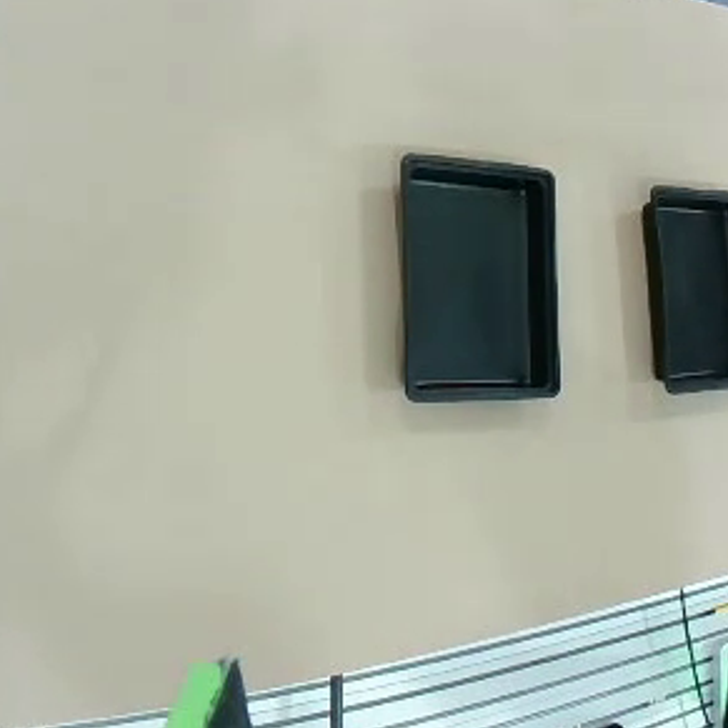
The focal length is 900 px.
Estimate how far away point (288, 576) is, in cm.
64.8
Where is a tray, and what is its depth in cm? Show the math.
Position in the image: (474, 218)
Edges: (404, 279), (554, 275)
Size in pixels = sqrt((554 - 404)^2 + (279 - 275)^2) = 150 px
True size: about 12.6 cm
Depth = focal length * true size / size in pixels = 900 * 12.6 / 150 = 75.6 cm
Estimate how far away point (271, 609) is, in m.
0.640
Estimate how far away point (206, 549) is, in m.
0.616
